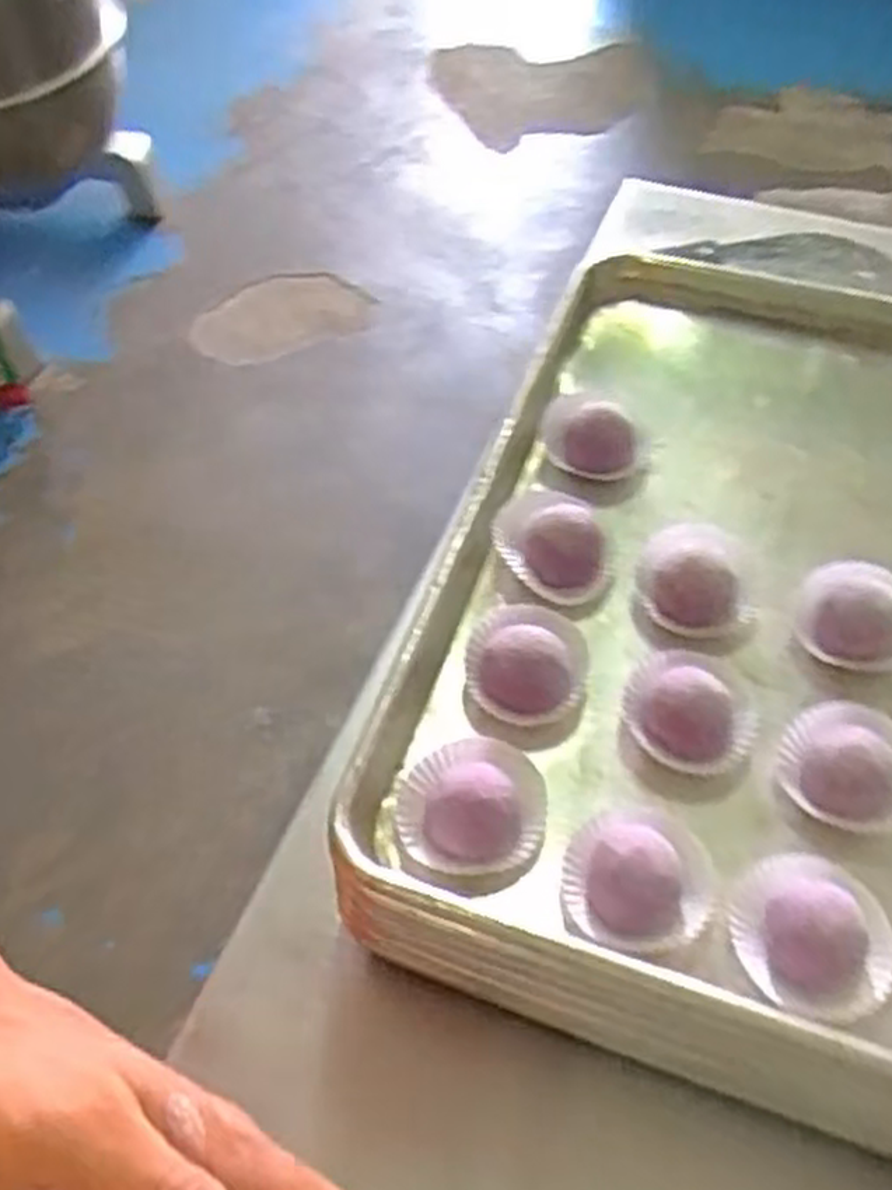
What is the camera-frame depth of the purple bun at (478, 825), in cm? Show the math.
Edges: (471, 737), (472, 896)
True size across the line of sight ≈ 6.5 cm
Size in the image = √((472 − 471)² + (896 − 737)²) = 159 px
Focal length ≈ 1040 px
Depth = focal length × true size / size in the image = 1040 × 6.5 / 159 = 42.5 cm
